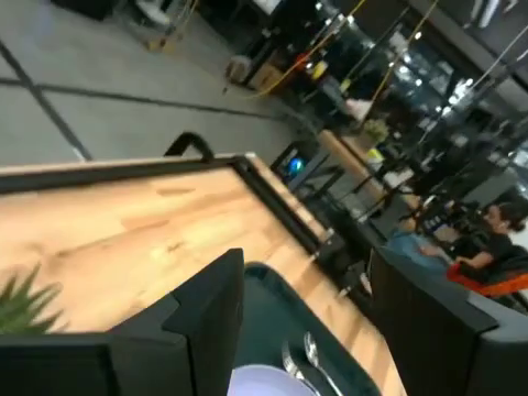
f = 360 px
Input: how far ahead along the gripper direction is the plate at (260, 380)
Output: Approximately 250 millimetres.
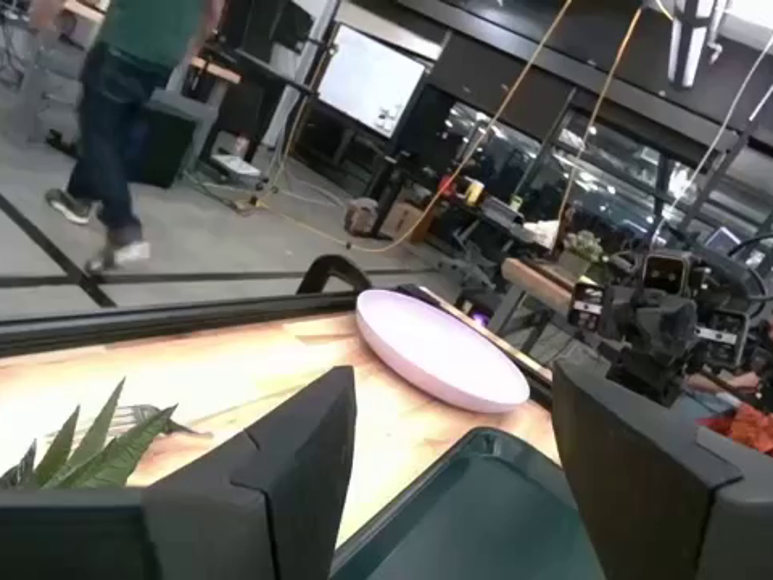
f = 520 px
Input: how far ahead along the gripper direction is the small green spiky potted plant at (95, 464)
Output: Approximately 39 millimetres.
